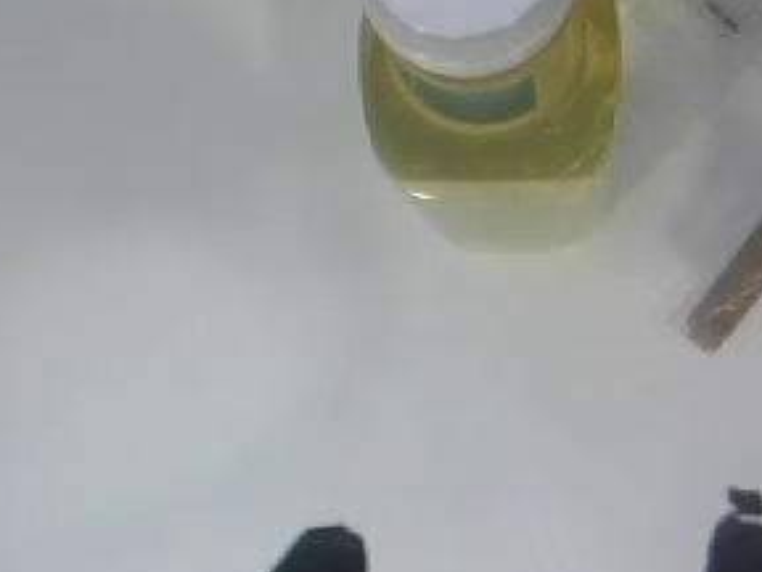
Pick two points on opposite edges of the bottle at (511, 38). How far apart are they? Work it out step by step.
Real size ≈ 5.9 cm
Opposite edges: (362, 45), (621, 34)
Apparent size = √((621 − 362)² + (45 − 34)²) = 259 px
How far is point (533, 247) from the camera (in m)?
0.42
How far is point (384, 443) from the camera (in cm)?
42.0
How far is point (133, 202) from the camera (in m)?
0.43
